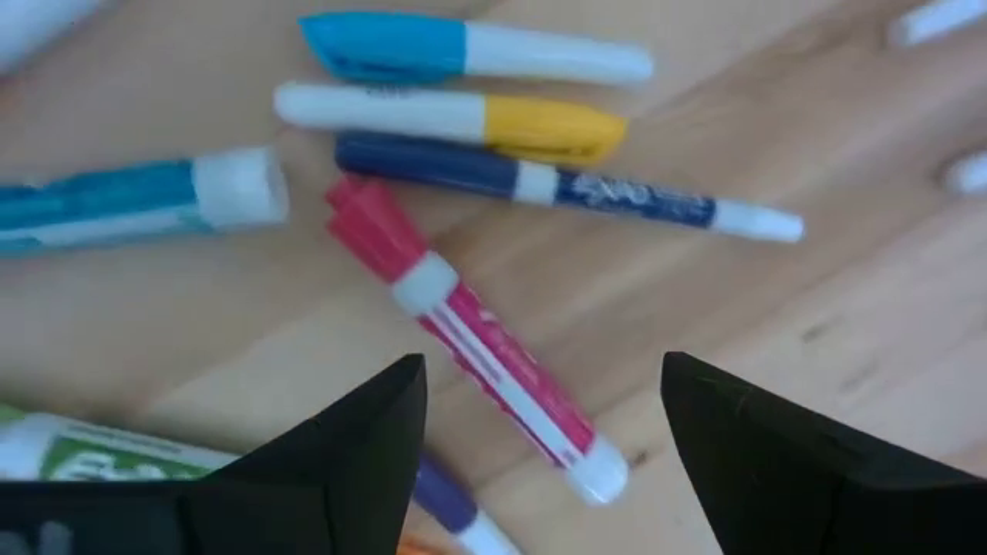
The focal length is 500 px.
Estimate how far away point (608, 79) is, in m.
0.133
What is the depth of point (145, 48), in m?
0.118
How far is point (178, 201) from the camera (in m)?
0.112
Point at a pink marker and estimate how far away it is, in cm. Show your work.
Location: (469, 335)
Opposite edges: (337, 185), (621, 492)
Apparent span = √((621 − 337)² + (492 − 185)²) = 418 px
Physical span ≈ 12.0 cm
Distance from the camera = focal length × physical span / apparent span = 500 × 12.0 / 418 = 14.4 cm
